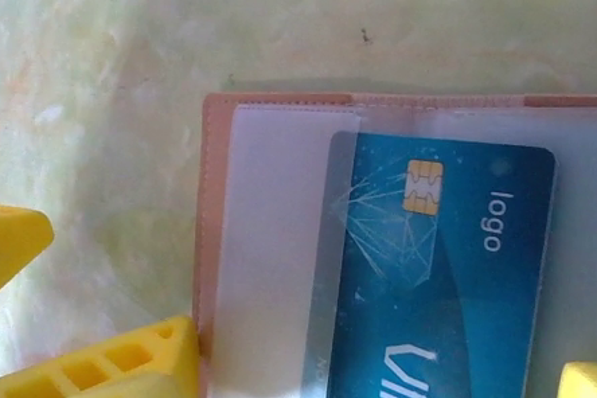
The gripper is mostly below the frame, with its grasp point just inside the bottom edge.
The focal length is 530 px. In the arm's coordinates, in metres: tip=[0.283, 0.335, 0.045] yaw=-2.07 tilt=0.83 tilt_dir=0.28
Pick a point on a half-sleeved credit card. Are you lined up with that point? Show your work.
Half-sleeved credit card: pixel (441, 309)
Spot straight below the gripper: (431, 370)
Offset right in the image: about 0.004 m
Offset up in the image: about 0.012 m
Image right, in the arm's axes = (cos(yaw), sin(yaw)) = (cos(-2.07), sin(-2.07)) = (-0.479, -0.878)
Image up, in the arm's axes = (-sin(yaw), cos(yaw)) = (0.878, -0.479)
Move = offset right * image right + offset up * image up = 0.004 * (-0.479, -0.878) + 0.012 * (0.878, -0.479) = (0.009, -0.009) m
Goal = tip + move = (0.283, 0.335) + (0.009, -0.009) = (0.292, 0.326) m
Distance to move = sqrt(0.009^2 + (-0.009)^2) = 0.013 m
Lined up (within 0.02 m)? 0.013 < 0.02, so yes
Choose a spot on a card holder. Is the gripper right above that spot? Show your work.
Card holder: pixel (209, 215)
Spot straight below the gripper: (431, 370)
Offset right in the image: about -0.081 m
Offset up in the image: about 0.038 m
Image right, in the arm's axes = (cos(yaw), sin(yaw)) = (cos(-2.07), sin(-2.07)) = (-0.479, -0.878)
Image up, in the arm's axes = (-sin(yaw), cos(yaw)) = (0.878, -0.479)
Move = offset right * image right + offset up * image up = -0.081 * (-0.479, -0.878) + 0.038 * (0.878, -0.479) = (0.072, 0.053) m
Goal = tip + move = (0.283, 0.335) + (0.072, 0.053) = (0.355, 0.388) m
Distance to move = sqrt(0.072^2 + 0.053^2) = 0.089 m
Lined up (within 0.02 m)? 0.089 >= 0.02, so no
